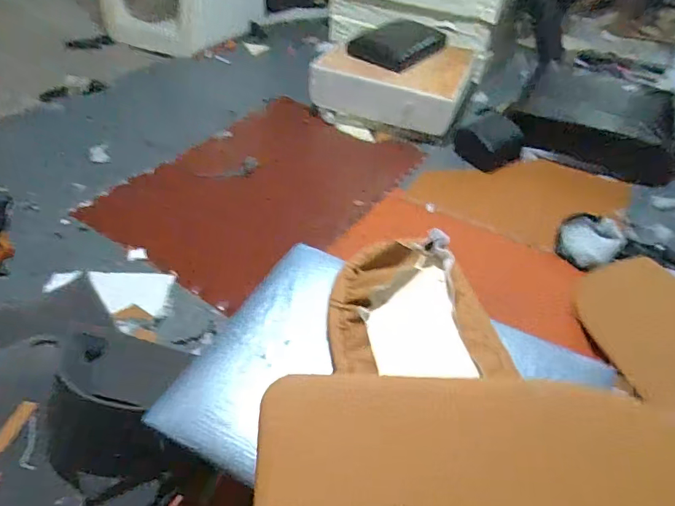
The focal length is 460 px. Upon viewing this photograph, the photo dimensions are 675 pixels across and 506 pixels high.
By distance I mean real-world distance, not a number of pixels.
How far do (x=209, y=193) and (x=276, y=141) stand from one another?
1.039 ft

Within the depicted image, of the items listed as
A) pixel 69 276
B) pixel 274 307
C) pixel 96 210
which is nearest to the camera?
pixel 274 307

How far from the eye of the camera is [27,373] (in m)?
0.89

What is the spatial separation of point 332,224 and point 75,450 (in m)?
1.00

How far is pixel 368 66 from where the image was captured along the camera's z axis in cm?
169.6

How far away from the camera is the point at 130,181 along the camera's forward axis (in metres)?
1.43

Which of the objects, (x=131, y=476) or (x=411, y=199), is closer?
(x=131, y=476)

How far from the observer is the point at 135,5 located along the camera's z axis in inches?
89.97

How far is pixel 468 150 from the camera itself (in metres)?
1.62

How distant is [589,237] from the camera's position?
1.21m

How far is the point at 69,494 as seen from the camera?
66.8 cm

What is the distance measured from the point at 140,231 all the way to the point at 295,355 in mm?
914

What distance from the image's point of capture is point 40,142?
5.324 ft

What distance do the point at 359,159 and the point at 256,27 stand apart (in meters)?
1.22

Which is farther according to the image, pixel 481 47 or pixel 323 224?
pixel 481 47

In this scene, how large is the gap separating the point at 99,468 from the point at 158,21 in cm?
219.1

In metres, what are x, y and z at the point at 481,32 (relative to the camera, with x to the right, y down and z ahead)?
(0.601, -0.916, 1.895)

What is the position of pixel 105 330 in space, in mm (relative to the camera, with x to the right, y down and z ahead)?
(-509, 171, 1021)

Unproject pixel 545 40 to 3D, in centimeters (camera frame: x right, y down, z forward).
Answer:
(105.1, -107.6, 230.2)

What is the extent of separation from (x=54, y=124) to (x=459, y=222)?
1.45 m

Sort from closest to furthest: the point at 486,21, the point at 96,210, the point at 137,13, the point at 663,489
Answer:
1. the point at 663,489
2. the point at 96,210
3. the point at 486,21
4. the point at 137,13

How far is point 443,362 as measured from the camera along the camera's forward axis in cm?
65.4
